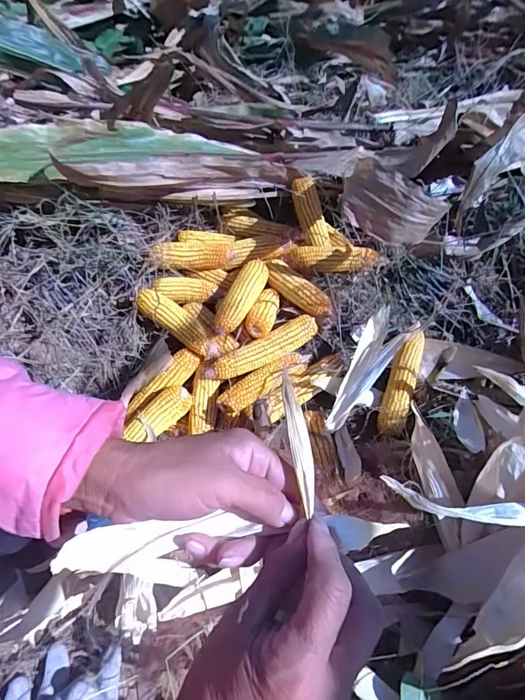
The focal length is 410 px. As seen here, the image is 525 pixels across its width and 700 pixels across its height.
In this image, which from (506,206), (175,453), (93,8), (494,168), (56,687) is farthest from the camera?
(93,8)

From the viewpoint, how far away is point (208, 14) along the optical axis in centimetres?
105.6

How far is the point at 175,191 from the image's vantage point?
778 mm

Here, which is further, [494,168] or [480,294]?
[480,294]

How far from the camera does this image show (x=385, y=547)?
534mm

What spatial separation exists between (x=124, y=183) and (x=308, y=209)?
0.349m

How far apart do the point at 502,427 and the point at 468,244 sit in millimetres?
343

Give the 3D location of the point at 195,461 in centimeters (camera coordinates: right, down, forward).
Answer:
(-3.6, 6.0, 21.7)

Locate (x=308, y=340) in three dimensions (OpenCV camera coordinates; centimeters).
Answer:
(8.4, -1.8, 73.3)

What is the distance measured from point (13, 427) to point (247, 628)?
157mm

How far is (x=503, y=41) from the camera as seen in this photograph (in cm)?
130.2

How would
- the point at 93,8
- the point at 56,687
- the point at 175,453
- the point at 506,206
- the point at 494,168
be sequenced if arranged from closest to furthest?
the point at 175,453 → the point at 56,687 → the point at 494,168 → the point at 506,206 → the point at 93,8

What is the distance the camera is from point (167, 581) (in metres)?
0.530

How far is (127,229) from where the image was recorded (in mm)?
801

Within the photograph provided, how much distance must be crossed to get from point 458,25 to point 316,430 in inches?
50.20

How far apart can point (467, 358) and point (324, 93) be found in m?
0.890

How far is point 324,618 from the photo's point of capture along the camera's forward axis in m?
0.182

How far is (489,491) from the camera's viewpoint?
1.728 ft

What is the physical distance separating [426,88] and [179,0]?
0.784 m

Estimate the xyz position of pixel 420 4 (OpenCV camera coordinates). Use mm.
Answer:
(485, -1063, 1248)

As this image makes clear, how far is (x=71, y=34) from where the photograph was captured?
3.337 ft

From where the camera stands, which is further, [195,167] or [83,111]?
[83,111]

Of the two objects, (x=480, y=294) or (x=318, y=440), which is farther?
(x=480, y=294)
